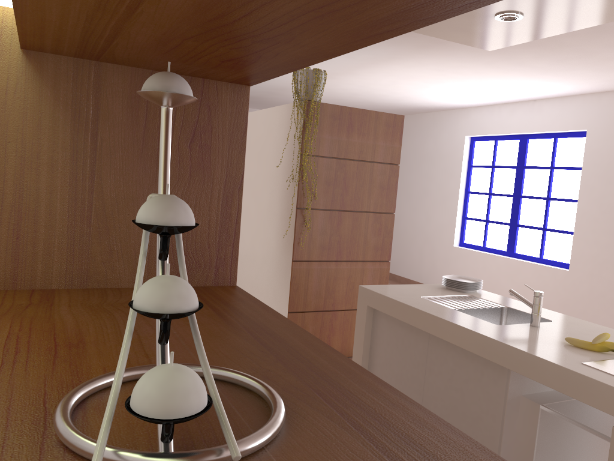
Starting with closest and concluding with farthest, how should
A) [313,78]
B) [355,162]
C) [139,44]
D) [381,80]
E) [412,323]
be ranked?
[139,44] < [412,323] < [313,78] < [355,162] < [381,80]

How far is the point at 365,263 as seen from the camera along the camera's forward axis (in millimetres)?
4321

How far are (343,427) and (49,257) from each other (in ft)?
1.43

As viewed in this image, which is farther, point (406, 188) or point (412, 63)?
point (406, 188)

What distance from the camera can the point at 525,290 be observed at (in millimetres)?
5933

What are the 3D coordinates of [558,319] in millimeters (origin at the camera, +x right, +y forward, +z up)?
(1323, 2797, -465)

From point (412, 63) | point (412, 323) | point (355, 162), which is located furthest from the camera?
point (412, 63)

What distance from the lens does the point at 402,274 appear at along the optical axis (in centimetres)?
793

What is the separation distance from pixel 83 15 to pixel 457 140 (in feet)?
22.9

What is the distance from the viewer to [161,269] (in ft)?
1.16

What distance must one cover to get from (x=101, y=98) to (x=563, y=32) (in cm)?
307

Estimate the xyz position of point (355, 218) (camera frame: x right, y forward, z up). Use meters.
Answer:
(0.38, 4.23, 0.10)

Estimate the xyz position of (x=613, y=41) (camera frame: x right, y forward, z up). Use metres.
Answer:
(2.04, 3.54, 1.26)

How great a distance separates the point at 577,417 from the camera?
215 cm

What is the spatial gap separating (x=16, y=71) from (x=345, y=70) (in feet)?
15.8

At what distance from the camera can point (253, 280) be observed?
187 inches

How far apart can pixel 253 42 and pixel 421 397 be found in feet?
8.62

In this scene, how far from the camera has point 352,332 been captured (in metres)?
4.35

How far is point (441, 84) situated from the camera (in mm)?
5438

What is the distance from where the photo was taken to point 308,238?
406 cm

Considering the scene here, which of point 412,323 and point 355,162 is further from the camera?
point 355,162

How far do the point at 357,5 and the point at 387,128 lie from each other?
4.01 m

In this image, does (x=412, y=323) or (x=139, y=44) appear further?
(x=412, y=323)
